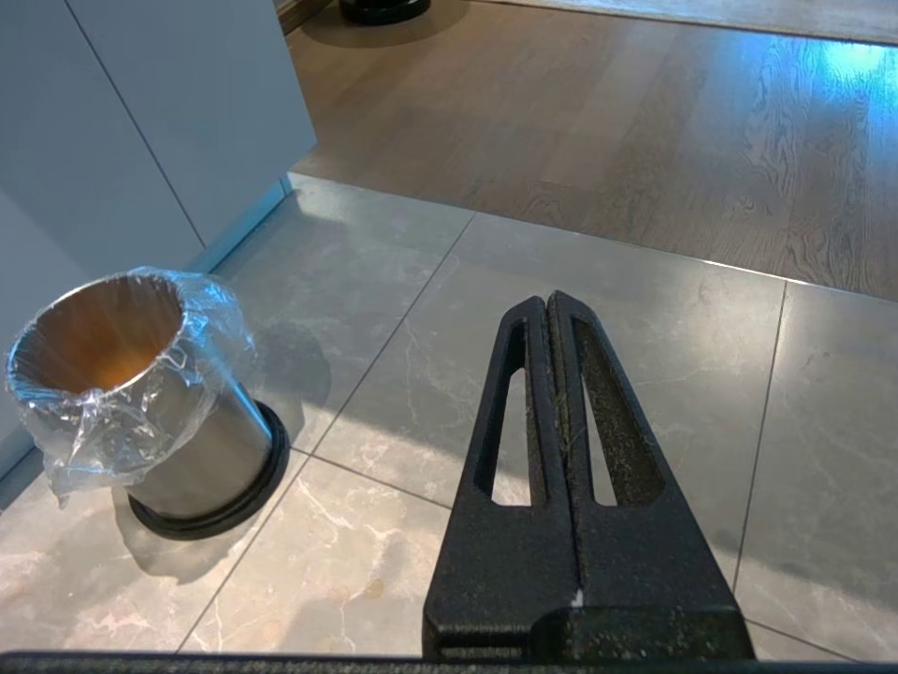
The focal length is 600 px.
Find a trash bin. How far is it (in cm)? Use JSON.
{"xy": [145, 422], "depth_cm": 61.9}
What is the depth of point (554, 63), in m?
1.597
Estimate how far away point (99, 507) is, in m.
0.839
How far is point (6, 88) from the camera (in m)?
0.699
